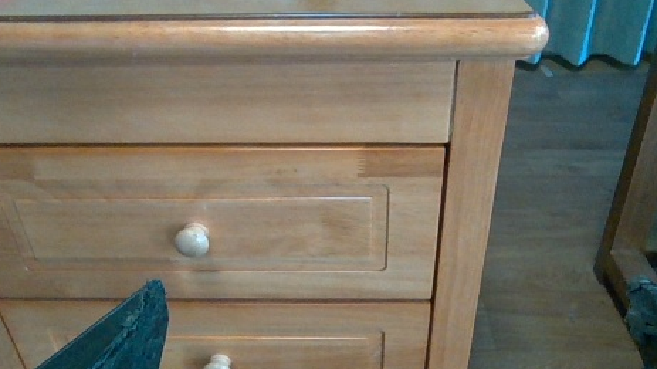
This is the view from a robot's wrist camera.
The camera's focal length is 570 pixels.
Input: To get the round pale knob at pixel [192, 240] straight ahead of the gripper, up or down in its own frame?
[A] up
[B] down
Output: B
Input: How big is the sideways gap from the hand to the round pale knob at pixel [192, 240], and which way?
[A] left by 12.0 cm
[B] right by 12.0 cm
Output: A
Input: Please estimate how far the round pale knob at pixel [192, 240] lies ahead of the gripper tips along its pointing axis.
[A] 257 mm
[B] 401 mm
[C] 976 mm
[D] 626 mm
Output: A
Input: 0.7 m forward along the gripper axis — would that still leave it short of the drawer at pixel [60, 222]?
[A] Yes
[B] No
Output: B
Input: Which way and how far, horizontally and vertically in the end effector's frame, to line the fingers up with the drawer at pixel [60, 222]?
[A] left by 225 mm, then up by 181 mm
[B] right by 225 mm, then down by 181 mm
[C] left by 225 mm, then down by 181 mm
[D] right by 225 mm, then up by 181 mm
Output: C
